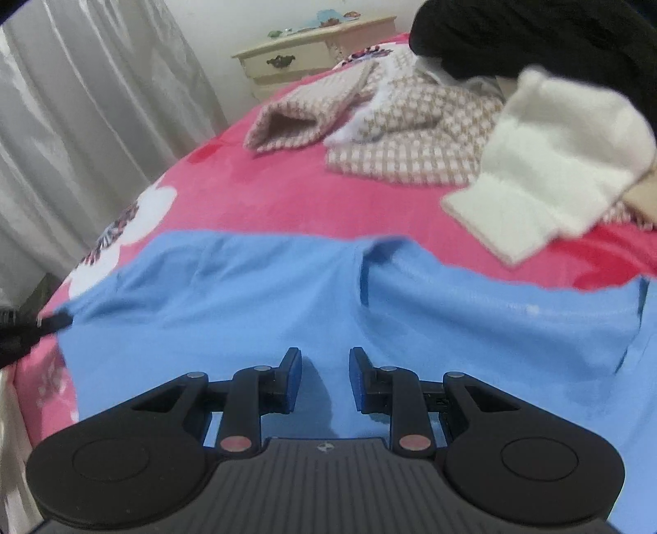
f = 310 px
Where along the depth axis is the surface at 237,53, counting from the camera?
Roughly 96.1 cm.
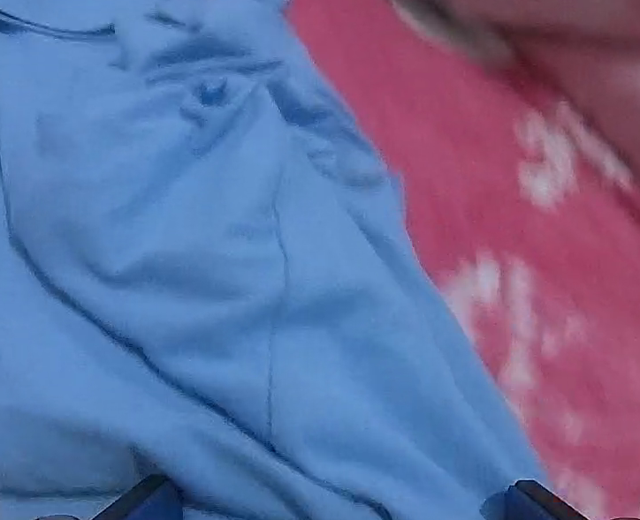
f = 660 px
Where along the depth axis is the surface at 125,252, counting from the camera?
Roughly 17.4 cm.
